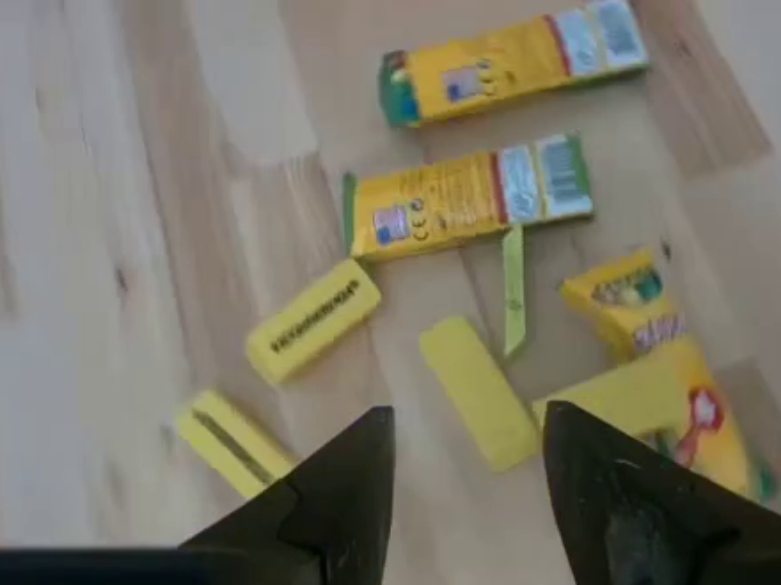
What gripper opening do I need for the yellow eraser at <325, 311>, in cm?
The yellow eraser at <325, 311>: about 2 centimeters.

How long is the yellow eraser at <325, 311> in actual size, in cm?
Roughly 6 centimeters at its longest.

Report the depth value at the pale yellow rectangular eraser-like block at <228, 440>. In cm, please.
The depth is 23 centimeters.

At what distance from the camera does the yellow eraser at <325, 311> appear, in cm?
It's 23 centimeters away.

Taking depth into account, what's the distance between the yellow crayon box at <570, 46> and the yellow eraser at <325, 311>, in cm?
approx 15 centimeters

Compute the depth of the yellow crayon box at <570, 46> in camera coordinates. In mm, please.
About 243 millimeters.

